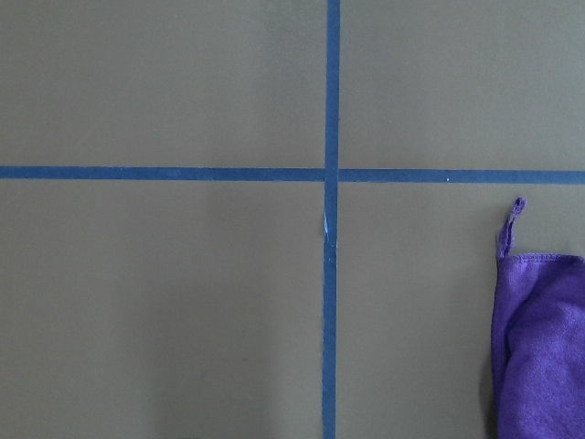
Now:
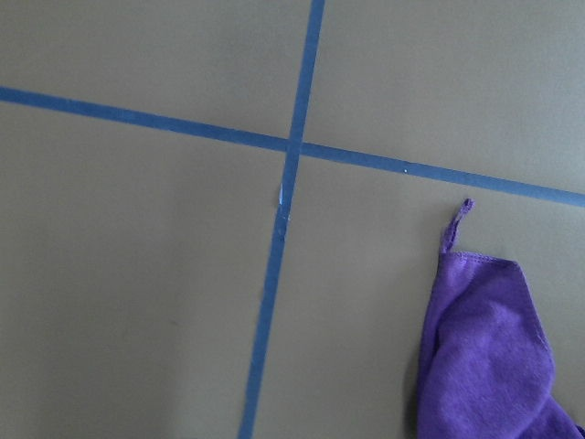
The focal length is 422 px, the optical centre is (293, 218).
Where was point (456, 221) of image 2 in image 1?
[510, 223]
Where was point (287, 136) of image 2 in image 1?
[323, 166]
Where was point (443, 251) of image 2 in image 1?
[501, 256]
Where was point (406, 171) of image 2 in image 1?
[448, 180]
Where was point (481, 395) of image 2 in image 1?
[562, 403]
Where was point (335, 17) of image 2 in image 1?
[353, 41]
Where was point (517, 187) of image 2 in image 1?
[573, 177]
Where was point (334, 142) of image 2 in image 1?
[370, 163]
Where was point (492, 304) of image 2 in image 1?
[561, 305]
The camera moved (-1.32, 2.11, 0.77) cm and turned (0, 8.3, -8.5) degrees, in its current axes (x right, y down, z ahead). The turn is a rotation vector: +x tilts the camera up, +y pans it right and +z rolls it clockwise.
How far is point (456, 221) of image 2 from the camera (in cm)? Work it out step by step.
Same point in image 1: (510, 223)
Lens distortion: small
Corrected for the turn = (510, 223) rotated by (0, -8.3, 8.5) degrees = (435, 248)
Parallax in y = 248 - 221 = 27 px
Pixels from centre = 248 - 218 = 30 px
Depth = (focal length * move down - pixels from centre * move ahead) / parallax = (422 * 2.11 - 30 * 0.77) / 27 = (890.42 - 23.1) / 27 = 867.32 / 27 = 32.1 cm
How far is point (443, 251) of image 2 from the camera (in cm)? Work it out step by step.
Same point in image 1: (501, 256)
Lens distortion: small
Corrected for the turn = (501, 256) rotated by (0, -8.3, 8.5) degrees = (423, 278)
Parallax in y = 278 - 251 = 27 px
Pixels from centre = 278 - 218 = 60 px
Depth = (focal length * move down - pixels from centre * move ahead) / parallax = (422 * 2.11 - 60 * 0.77) / 27 = (890.42 - 46.2) / 27 = 844.22 / 27 = 31.3 cm
